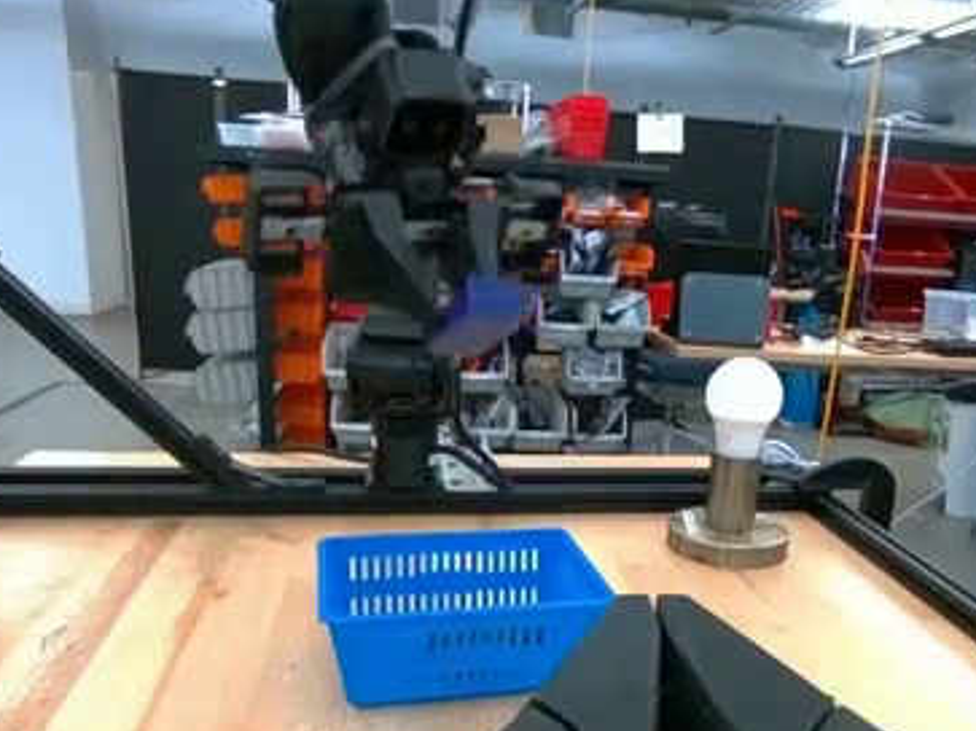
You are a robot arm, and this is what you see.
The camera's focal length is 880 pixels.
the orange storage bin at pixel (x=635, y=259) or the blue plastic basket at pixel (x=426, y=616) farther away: The orange storage bin.
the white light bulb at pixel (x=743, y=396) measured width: 0.052m.
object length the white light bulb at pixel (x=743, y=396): 0.076m.
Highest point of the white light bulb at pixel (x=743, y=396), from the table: 0.141m.
